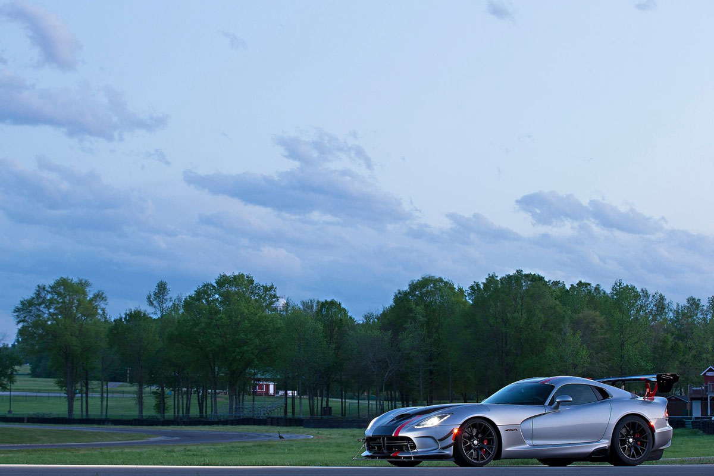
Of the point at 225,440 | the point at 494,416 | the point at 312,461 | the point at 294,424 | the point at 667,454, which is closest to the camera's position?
the point at 494,416

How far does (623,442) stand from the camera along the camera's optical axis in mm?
12844

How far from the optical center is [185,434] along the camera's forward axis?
5506 centimetres

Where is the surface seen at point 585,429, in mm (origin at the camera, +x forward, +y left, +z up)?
(12547, -3758, -3160)

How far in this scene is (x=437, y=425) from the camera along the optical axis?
11.8m

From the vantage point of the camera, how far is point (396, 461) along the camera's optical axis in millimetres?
12266

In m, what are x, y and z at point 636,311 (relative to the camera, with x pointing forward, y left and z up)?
(79.75, -29.24, -7.69)

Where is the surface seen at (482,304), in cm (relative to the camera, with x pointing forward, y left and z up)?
(7794, -1287, -685)

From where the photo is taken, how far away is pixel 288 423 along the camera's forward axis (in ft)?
237

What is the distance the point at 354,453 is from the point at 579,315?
163ft

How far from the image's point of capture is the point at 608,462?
511 inches

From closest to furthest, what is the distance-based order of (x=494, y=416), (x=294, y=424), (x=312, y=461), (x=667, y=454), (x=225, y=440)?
(x=494, y=416) < (x=312, y=461) < (x=667, y=454) < (x=225, y=440) < (x=294, y=424)

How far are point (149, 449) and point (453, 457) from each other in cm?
2677

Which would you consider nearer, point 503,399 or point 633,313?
point 503,399

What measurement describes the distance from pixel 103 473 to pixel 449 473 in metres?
4.60

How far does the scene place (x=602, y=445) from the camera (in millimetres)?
12625

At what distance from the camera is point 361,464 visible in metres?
14.7

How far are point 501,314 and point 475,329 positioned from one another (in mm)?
3744

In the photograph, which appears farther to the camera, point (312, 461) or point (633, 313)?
point (633, 313)

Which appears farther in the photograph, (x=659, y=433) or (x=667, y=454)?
(x=667, y=454)

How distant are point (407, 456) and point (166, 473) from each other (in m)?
3.66

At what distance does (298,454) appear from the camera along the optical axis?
27656 mm

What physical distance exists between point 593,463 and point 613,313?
6551 cm
